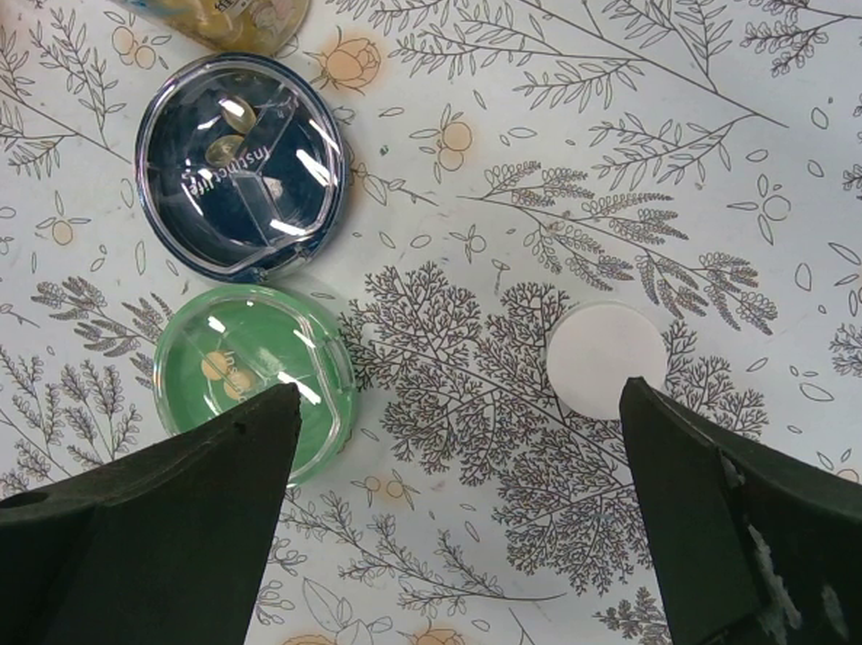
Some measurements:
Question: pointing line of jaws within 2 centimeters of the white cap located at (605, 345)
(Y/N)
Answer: N

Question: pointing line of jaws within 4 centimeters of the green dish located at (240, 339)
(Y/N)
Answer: N

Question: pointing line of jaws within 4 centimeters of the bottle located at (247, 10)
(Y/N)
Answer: N

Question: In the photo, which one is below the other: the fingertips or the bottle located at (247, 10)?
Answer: The fingertips appear below the bottle located at (247, 10) in the photo.

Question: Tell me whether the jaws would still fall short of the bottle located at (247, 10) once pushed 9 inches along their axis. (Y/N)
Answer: N

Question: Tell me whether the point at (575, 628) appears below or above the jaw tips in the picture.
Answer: In the picture, the point at (575, 628) is below the jaw tips.

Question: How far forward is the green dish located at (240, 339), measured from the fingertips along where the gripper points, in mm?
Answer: Roughly 46 millimeters ahead of the tips.

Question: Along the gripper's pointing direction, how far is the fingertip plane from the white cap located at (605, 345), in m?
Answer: 0.033 meters ahead.

